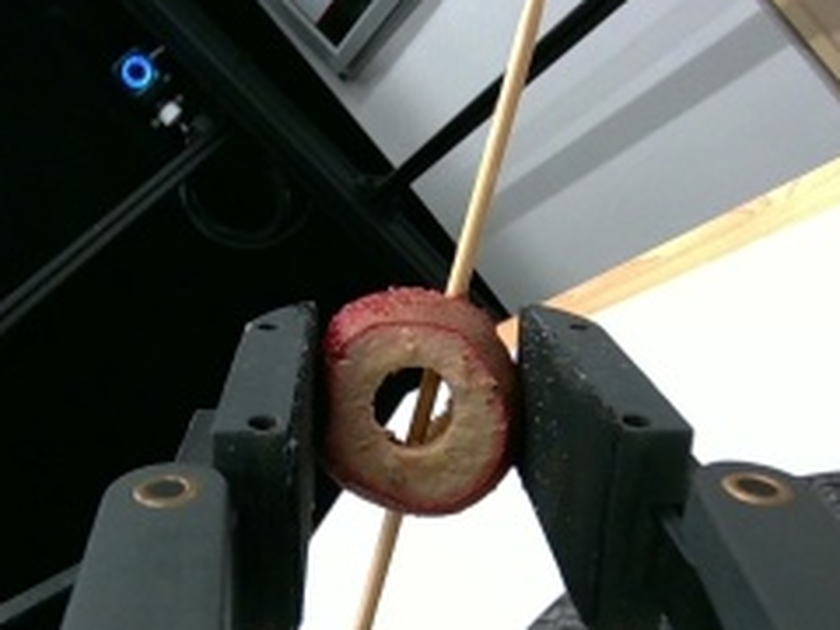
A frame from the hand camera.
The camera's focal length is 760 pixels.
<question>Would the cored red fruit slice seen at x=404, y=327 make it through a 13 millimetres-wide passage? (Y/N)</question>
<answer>N</answer>
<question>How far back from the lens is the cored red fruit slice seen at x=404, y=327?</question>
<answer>Somewhere near 10.8 centimetres.</answer>
